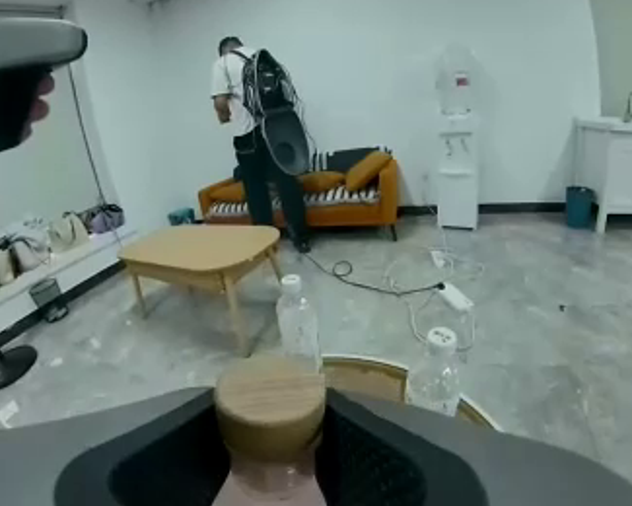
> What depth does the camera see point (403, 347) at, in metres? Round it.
about 1.27 m
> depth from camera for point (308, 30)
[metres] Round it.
about 2.33 m
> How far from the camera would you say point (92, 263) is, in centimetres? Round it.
about 222 cm
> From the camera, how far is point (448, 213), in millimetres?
about 2341 mm
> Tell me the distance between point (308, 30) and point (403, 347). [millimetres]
about 2692 mm
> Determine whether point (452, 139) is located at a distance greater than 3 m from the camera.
no
